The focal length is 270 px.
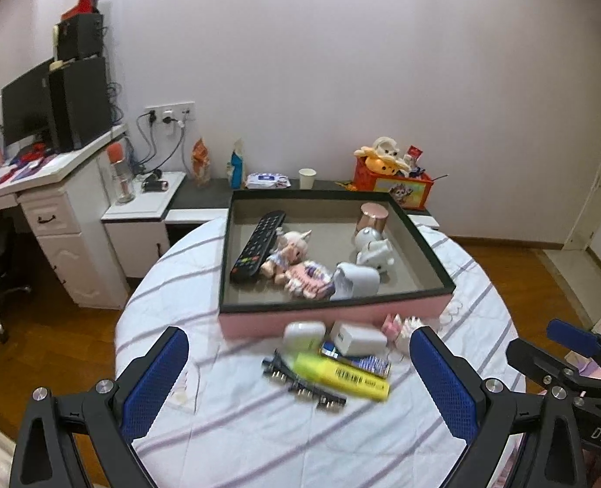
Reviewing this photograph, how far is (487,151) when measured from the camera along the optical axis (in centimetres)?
125.6

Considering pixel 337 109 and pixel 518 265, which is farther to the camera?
pixel 518 265

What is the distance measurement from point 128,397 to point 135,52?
1356 millimetres

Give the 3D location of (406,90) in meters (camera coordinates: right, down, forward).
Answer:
(0.500, -0.728, 1.053)

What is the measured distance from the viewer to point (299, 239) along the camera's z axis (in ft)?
1.155

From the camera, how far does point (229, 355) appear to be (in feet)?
0.863

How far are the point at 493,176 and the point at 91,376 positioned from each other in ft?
7.960

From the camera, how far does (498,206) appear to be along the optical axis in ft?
4.985

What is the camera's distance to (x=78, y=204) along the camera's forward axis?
0.723 m

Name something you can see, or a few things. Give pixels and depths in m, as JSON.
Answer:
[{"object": "hair clips", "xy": [302, 385], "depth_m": 0.238}, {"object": "pink tray", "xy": [334, 316], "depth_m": 0.278}, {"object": "table", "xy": [303, 466], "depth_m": 0.177}]

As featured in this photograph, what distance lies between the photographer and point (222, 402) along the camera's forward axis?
22.0 cm

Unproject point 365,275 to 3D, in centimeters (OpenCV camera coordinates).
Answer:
(7.6, 3.7, 30.5)

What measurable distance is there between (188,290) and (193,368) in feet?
0.366

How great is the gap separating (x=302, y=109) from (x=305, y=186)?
0.353 m

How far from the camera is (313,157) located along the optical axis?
4.098 ft

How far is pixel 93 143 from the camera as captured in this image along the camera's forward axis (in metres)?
0.779

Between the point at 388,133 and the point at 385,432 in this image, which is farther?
the point at 388,133

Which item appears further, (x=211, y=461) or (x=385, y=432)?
(x=385, y=432)
